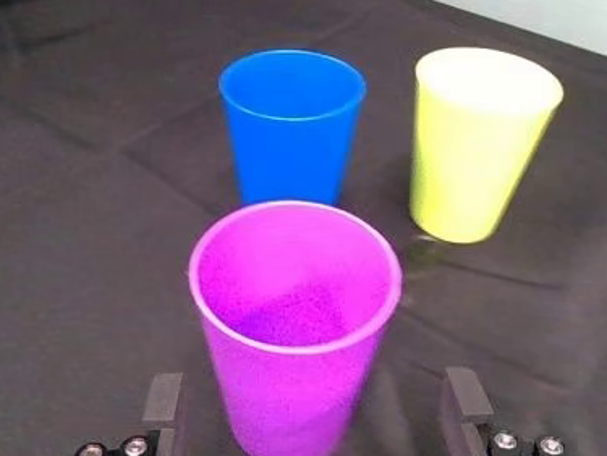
In this image, the depth of the point at (x=504, y=84) is roughly 0.304 metres.
In this image, the depth of the purple cup at (x=295, y=330) is roughly 0.247 metres.
In this image, the depth of the blue cup at (x=292, y=125) is roughly 0.261 metres.
In this image, the depth of the point at (x=49, y=308) is roughly 0.285 metres.
